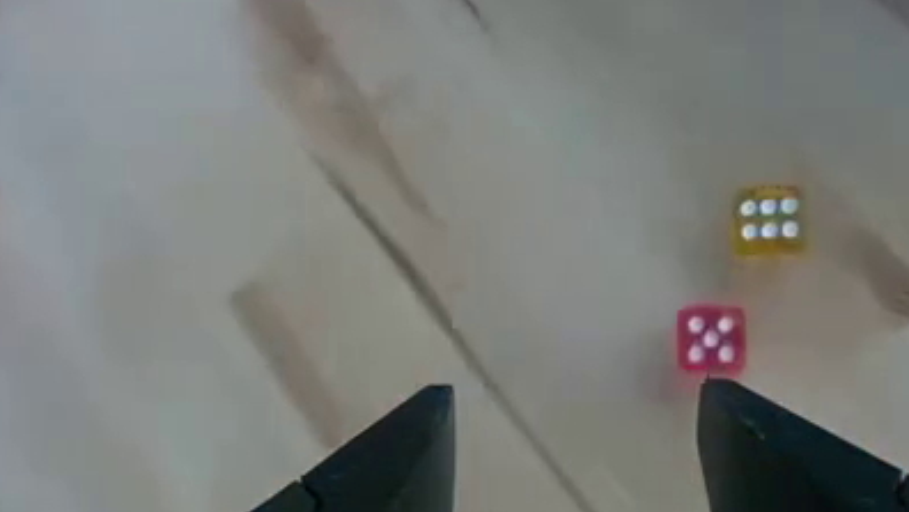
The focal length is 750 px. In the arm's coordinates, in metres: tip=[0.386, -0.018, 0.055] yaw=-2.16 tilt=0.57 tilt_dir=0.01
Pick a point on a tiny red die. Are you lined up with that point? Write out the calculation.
Tiny red die: at (712, 338)
Spot straight below the gripper: (662, 407)
Gap right in the picture ~ 0.012 m
Gap up in the picture ~ 0.014 m
Picture right, in the arm's axes = (cos(yaw), sin(yaw)) = (cos(-2.16), sin(-2.16)) = (-0.556, -0.831)
Picture up, in the arm's axes = (-sin(yaw), cos(yaw)) = (0.831, -0.556)
Move = gap right * picture right + gap up * picture up = 0.012 * (-0.556, -0.831) + 0.014 * (0.831, -0.556) = (0.005, -0.018) m
New position = tip + move = (0.386, -0.018) + (0.005, -0.018) = (0.391, -0.036) m
Length of the move = sqrt(0.005**2 + (-0.018)**2) = 0.019 m
Lined up (within 0.02 m)? 0.019 < 0.02, so yes
